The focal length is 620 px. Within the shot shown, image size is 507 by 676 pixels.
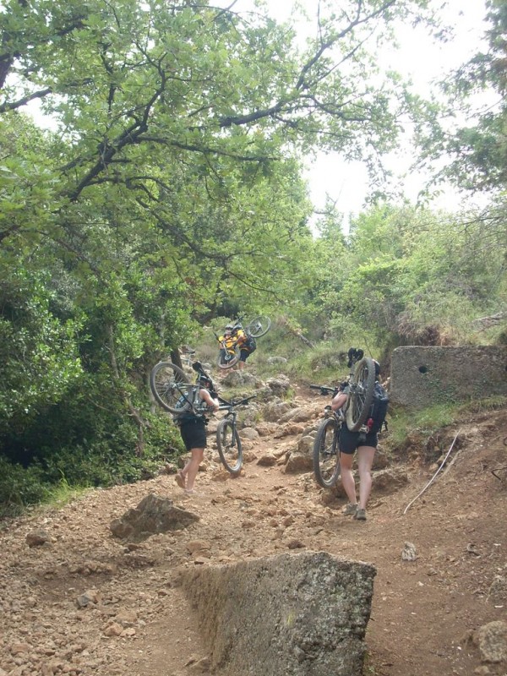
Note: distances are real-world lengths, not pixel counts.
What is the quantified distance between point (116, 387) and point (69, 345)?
1476 millimetres

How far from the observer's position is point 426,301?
38.1 ft

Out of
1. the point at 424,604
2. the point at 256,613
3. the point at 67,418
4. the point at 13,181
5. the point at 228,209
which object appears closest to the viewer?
the point at 256,613

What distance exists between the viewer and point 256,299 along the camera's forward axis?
7.82 m

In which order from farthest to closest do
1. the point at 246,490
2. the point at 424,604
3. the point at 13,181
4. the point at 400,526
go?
1. the point at 246,490
2. the point at 400,526
3. the point at 13,181
4. the point at 424,604

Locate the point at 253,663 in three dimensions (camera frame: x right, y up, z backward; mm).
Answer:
(-2, -1600, -3035)

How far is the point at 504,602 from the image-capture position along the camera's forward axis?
12.7ft

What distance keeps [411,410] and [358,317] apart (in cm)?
810

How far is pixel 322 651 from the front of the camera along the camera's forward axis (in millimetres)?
2793

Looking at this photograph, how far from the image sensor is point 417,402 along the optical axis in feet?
27.4

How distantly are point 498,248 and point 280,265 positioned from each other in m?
3.15

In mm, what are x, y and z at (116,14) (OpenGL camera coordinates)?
(-1256, 2955, -5648)

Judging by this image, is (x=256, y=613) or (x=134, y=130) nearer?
(x=256, y=613)

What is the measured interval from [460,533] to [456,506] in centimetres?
73

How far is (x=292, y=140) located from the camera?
7762 millimetres

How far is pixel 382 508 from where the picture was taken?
659 cm

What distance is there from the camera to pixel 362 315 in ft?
53.0

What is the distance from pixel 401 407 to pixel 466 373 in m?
0.97

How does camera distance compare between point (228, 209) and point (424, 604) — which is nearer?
point (424, 604)

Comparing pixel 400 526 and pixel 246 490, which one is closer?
pixel 400 526

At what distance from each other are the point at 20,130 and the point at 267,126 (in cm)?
760

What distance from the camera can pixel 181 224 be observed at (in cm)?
775

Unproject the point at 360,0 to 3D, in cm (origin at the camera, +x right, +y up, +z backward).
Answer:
(137, 434, -794)
